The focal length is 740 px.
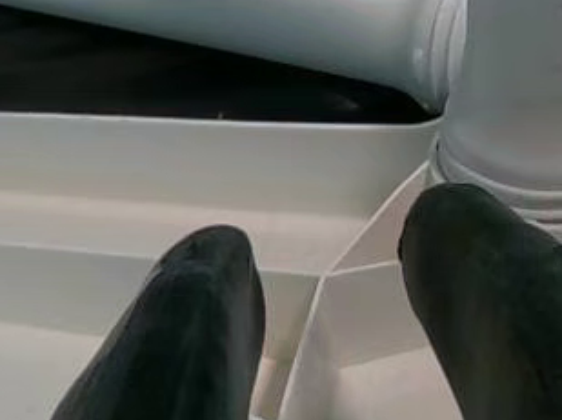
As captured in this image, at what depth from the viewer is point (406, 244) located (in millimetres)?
106

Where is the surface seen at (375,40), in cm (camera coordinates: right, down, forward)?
(2.9, -5.2, 22.7)

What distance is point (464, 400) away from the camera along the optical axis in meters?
0.081

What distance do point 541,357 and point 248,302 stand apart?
0.034 m

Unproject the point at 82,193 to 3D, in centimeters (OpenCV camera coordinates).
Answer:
(-6.7, -0.6, 25.1)

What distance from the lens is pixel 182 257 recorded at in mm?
88

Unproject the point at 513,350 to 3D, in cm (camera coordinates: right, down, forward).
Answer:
(2.1, 1.3, 6.9)

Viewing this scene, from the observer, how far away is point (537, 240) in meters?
0.079

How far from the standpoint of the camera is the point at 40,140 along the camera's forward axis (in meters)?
0.244

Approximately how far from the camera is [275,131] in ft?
0.744

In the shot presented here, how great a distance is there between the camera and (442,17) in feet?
0.680

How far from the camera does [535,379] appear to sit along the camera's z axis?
0.215 ft

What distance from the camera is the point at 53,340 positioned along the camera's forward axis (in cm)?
19.7
